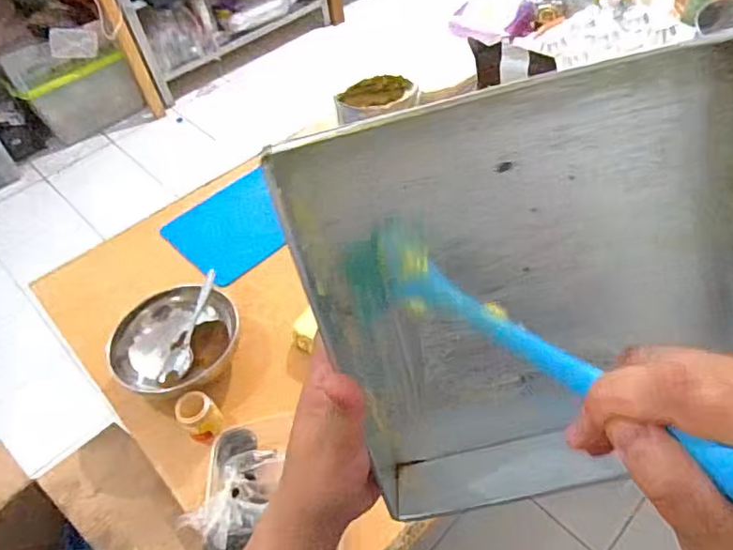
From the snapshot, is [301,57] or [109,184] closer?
[109,184]

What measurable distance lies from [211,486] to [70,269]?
45.5 cm

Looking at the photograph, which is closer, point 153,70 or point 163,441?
point 163,441

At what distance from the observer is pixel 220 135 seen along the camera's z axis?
2383 mm

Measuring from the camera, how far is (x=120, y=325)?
79.4cm

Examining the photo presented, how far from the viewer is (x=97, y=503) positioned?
28.90 inches

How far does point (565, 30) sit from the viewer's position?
1.125m

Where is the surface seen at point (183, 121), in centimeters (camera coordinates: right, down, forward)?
(-76.8, -65.5, 242.3)

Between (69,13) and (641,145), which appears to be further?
(69,13)

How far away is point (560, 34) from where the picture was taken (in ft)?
3.683

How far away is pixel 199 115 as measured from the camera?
244.3 cm

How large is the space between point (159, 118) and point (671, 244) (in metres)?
2.470

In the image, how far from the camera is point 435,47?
8.309 feet

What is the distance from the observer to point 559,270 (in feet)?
0.984

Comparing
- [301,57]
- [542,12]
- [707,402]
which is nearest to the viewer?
[707,402]

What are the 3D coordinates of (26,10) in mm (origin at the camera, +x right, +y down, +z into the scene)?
(-1246, -980, 2151)

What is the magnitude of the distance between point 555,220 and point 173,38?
2471 mm

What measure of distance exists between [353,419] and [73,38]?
243.3cm

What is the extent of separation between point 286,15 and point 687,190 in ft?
8.972

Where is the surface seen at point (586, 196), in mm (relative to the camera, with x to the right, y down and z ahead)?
(117, -42, 284)

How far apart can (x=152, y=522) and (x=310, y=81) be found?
86.96 inches

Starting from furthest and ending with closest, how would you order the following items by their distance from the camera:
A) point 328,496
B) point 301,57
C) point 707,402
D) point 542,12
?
point 301,57 > point 542,12 > point 328,496 > point 707,402

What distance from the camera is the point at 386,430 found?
0.350 metres
